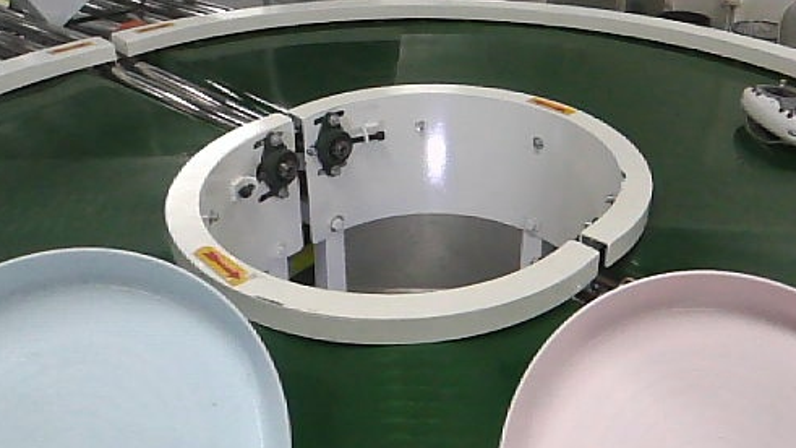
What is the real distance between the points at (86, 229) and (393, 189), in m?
0.521
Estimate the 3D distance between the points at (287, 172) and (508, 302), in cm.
50.0
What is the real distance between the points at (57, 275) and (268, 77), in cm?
116.5
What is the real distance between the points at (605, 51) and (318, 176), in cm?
75.4
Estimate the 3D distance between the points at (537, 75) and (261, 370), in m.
1.180
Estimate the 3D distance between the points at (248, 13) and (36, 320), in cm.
140.1
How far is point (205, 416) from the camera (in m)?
0.362
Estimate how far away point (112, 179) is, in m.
1.130
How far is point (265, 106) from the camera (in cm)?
138.0
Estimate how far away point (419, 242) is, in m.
2.425
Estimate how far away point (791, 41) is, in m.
1.667
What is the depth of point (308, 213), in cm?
130.4
